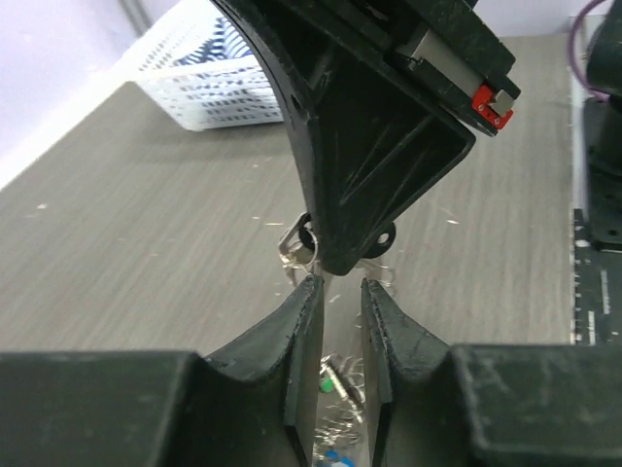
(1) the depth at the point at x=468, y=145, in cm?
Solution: 14.6 centimeters.
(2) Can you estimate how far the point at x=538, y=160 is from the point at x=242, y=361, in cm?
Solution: 39.6 centimeters.
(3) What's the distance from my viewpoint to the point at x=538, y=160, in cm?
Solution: 38.4 centimeters.
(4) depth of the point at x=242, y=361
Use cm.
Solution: 7.5 centimeters.
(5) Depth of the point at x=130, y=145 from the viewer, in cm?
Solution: 59.9 centimeters.
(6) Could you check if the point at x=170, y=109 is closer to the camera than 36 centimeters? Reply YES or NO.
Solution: NO.
